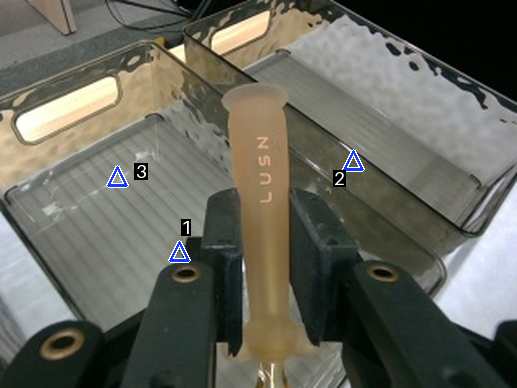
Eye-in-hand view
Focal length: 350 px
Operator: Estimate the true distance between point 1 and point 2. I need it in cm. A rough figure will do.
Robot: 13 cm.
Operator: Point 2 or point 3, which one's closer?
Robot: Point 2.
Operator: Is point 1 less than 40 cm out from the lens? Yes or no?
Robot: Yes.
